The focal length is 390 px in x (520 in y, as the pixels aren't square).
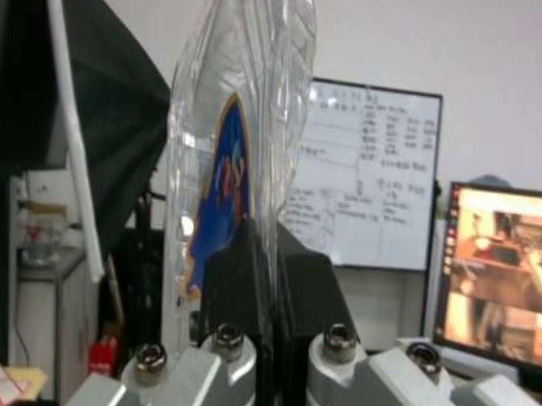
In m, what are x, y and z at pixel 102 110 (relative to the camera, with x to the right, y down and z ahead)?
(-0.484, -0.198, 1.084)

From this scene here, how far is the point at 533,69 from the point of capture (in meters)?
2.879

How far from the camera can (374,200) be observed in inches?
106.83

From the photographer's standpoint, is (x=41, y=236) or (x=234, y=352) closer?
(x=234, y=352)

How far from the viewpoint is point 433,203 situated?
277.7 centimetres

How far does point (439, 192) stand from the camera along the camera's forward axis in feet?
9.175

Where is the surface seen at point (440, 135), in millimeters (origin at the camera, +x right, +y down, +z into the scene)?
(1127, -337, 2788)

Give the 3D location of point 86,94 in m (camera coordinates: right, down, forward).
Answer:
(-0.515, -0.228, 1.048)

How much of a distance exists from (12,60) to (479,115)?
2.816 meters

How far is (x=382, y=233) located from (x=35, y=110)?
2248 millimetres

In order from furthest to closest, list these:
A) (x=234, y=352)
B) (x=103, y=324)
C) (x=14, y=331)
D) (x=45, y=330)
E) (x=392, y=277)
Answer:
(x=392, y=277) → (x=103, y=324) → (x=45, y=330) → (x=14, y=331) → (x=234, y=352)

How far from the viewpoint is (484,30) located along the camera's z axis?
2.828 meters

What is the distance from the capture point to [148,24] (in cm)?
252.9

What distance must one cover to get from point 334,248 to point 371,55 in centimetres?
100.2

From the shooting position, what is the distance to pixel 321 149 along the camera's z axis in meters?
2.611

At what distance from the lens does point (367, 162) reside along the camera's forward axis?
105.59 inches

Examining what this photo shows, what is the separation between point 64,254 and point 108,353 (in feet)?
2.439

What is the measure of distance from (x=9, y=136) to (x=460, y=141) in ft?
8.941

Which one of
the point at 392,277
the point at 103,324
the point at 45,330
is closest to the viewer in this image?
the point at 45,330

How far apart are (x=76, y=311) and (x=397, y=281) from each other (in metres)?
2.353

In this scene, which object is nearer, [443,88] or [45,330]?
[45,330]

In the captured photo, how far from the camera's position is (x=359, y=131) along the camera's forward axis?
266.2cm

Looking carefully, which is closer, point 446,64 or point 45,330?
point 45,330
